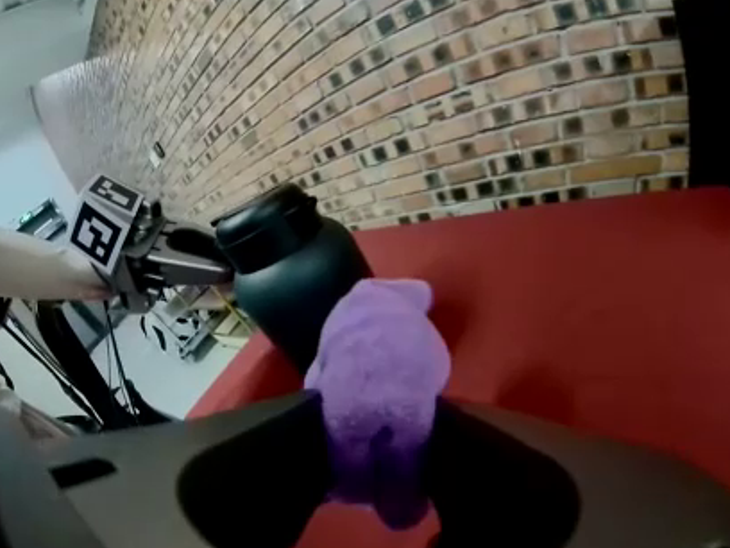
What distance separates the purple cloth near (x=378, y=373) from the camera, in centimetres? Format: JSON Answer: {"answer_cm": 8.5}
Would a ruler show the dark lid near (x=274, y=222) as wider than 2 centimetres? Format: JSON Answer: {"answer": true}
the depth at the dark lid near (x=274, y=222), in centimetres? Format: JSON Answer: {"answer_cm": 21.1}
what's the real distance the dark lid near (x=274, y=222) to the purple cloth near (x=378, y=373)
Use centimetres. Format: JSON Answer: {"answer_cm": 16.6}
